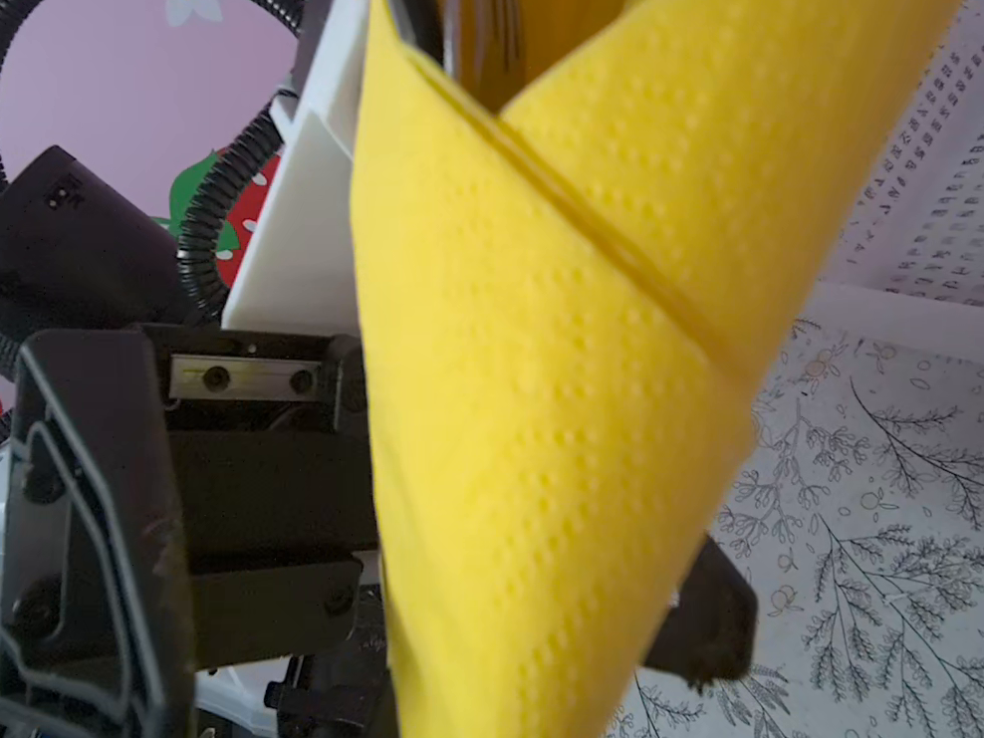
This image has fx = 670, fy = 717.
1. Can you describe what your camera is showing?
A rolled yellow napkin with cutlery tucked inside fills the middle of the view, in front of black gripper parts and a surface patterned with line-drawn plants.
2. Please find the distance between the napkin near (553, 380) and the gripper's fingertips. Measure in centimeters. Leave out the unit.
6.0
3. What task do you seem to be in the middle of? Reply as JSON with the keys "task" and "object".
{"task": "handling a rolled napkin with cutlery inside", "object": "yellow napkin"}
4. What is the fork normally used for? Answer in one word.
Eating
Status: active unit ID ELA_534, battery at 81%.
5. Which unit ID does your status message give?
Unit ID ELA_534
